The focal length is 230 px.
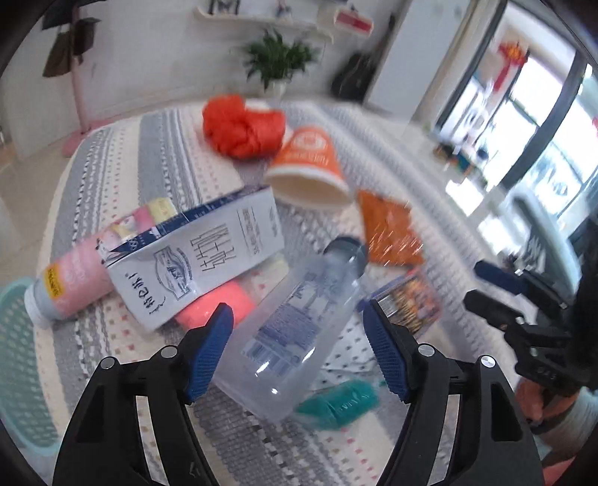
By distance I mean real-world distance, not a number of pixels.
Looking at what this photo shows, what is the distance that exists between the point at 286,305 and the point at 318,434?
0.108 metres

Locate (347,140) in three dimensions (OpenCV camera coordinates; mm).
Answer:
(89, -197, 386)

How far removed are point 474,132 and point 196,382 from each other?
12.646 ft

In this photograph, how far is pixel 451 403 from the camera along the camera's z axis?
157 mm

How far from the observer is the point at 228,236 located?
151mm

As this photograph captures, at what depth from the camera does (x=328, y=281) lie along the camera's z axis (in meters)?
0.146

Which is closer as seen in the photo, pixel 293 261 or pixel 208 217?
pixel 208 217

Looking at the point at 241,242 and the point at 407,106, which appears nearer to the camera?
the point at 241,242

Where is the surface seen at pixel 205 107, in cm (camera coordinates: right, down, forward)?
(-13.6, -20.3, 27.1)

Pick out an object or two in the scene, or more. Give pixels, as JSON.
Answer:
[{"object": "clear plastic bottle", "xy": [299, 322]}]

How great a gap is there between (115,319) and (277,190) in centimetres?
20.3

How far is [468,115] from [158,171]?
342.6 cm

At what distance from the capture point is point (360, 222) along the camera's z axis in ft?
0.876

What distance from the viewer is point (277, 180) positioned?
23.0 cm

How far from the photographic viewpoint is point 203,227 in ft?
0.447

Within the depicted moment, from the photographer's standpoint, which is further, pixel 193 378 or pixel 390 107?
pixel 390 107

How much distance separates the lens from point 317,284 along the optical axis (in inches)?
5.63

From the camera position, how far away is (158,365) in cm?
6.1
